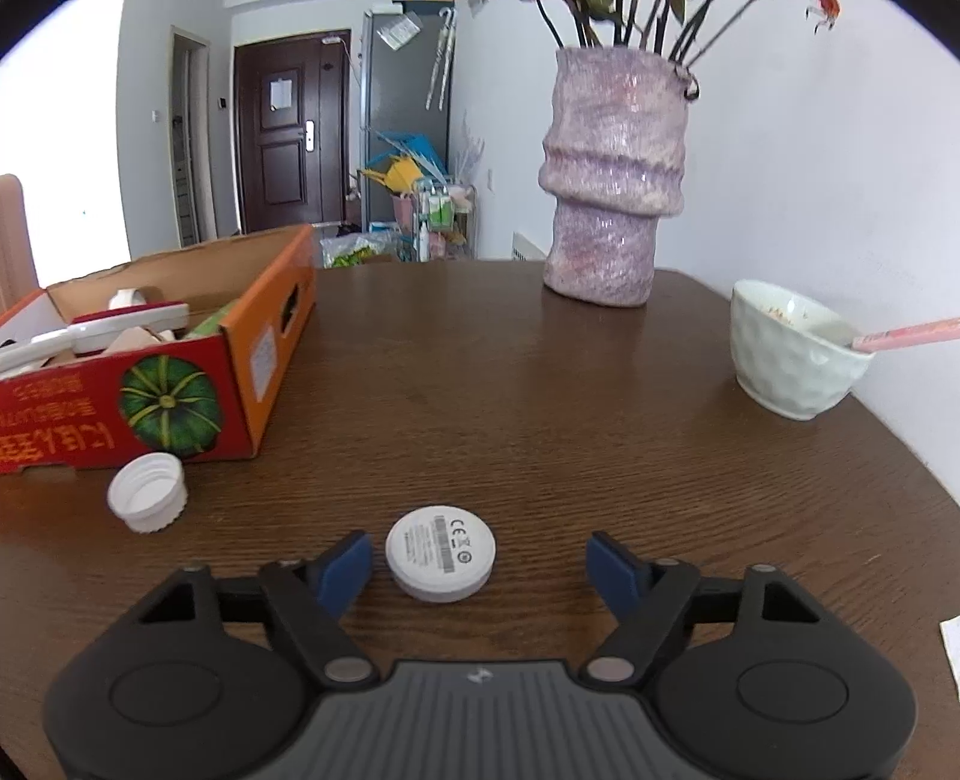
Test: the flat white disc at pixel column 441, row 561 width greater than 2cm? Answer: yep
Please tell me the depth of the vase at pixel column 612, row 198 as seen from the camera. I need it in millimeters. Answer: The camera is 316mm from the vase at pixel column 612, row 198.
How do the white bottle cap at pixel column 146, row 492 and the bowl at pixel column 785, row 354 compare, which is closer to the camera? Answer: The white bottle cap, it seems.
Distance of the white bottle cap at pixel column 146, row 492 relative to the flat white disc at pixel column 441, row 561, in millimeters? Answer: 137mm
